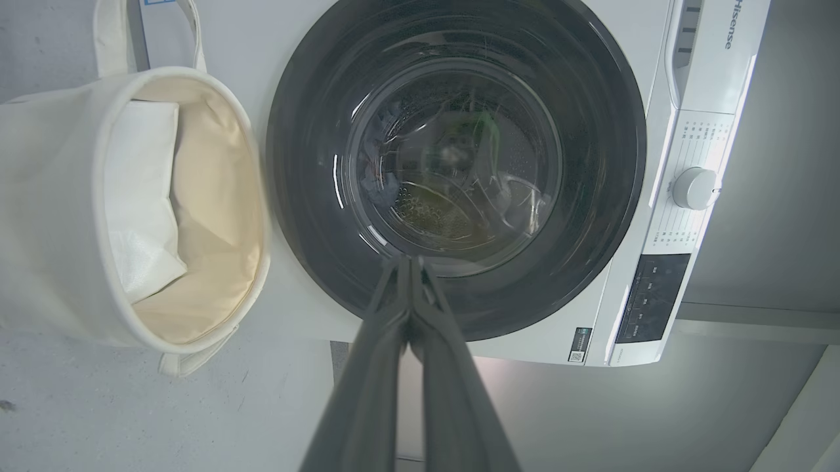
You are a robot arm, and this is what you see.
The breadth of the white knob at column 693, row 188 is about 5.5 centimetres.
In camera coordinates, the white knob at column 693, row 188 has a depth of 43.6 centimetres.
